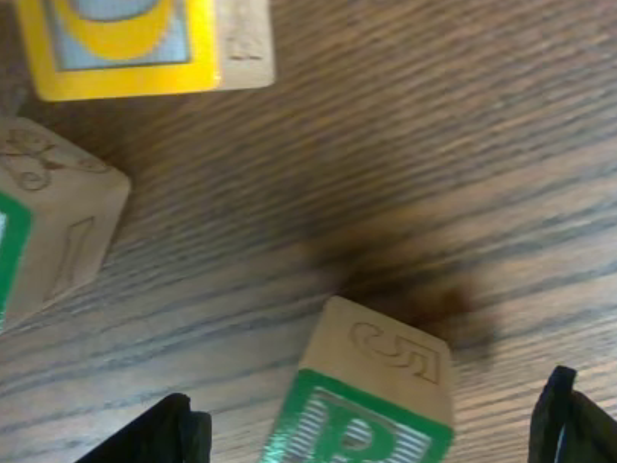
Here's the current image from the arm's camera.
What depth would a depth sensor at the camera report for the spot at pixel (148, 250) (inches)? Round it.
5

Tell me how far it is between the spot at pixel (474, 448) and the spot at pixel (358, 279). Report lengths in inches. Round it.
2

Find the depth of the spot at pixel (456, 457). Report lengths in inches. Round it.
5

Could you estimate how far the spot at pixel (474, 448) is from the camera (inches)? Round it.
5

